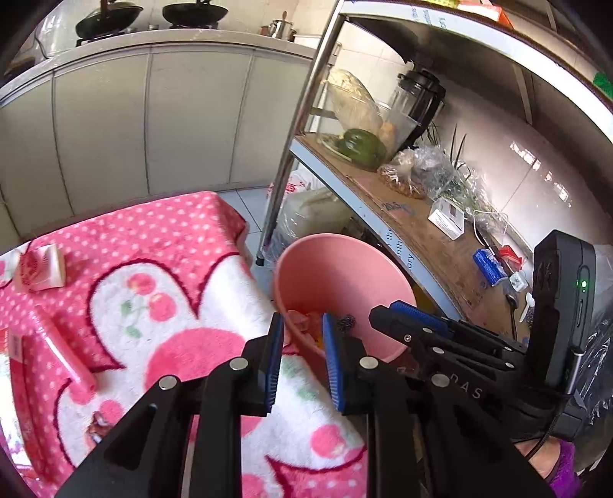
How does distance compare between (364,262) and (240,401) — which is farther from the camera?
(364,262)

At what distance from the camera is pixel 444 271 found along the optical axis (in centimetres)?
31.5

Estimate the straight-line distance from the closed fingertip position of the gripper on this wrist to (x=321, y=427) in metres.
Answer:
0.110

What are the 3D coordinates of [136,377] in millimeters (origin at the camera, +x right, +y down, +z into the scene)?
(-146, 101, 148)

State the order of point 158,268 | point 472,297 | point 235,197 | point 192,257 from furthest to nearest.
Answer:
point 235,197, point 472,297, point 192,257, point 158,268

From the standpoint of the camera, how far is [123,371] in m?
0.145

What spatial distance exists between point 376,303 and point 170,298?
0.353 meters

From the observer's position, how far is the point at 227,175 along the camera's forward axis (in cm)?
104.1

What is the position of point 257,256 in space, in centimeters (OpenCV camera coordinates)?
(-17.0, -1.5, 84.0)

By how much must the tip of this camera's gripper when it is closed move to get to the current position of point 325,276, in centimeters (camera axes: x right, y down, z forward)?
(4.0, -0.5, 31.8)

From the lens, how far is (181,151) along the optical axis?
80.6 centimetres

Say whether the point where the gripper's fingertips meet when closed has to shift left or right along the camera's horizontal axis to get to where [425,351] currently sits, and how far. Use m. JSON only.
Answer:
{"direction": "right", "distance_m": 0.064}

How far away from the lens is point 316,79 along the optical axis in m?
0.429

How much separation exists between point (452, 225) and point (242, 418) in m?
0.428

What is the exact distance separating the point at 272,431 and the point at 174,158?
1.012 m

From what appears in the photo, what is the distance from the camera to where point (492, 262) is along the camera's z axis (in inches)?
13.22

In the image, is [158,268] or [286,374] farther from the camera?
[158,268]

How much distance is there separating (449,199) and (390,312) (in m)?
0.465

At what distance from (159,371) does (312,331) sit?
0.344m

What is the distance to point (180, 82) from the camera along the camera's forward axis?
0.581 m

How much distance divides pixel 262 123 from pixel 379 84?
530 millimetres

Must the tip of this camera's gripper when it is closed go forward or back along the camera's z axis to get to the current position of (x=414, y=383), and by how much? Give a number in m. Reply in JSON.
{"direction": "back", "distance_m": 0.059}

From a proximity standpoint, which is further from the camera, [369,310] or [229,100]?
[229,100]

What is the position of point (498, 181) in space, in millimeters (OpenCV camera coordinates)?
(545, -222, 470)

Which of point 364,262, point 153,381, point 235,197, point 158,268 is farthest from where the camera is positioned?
point 235,197

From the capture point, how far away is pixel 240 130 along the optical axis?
2.910ft

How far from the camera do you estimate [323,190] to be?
632 millimetres
